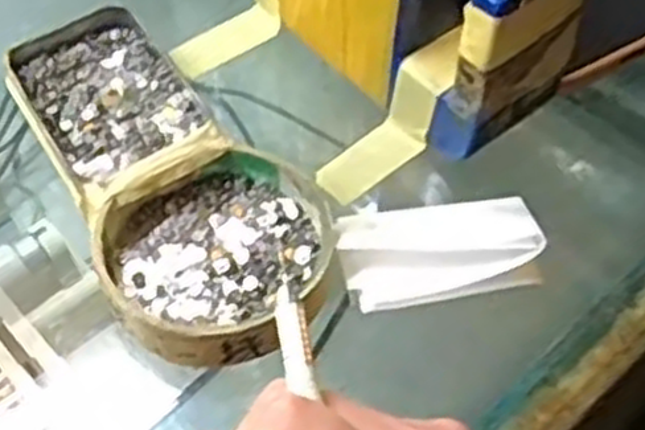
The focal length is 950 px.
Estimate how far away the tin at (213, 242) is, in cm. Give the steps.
Edge pixels: (90, 257), (333, 257)
Real span ≈ 8.6 cm
Span in the image = 333 - 90 = 243 px
Depth = focal length × real span / span in the image = 950 × 8.6 / 243 = 33.6 cm
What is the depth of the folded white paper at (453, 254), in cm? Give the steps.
Edge pixels: (341, 265), (546, 240)
Real span ≈ 7.3 cm
Span in the image = √((546 - 341)² + (265 - 240)²) = 207 px
Depth = focal length × real span / span in the image = 950 × 7.3 / 207 = 33.5 cm
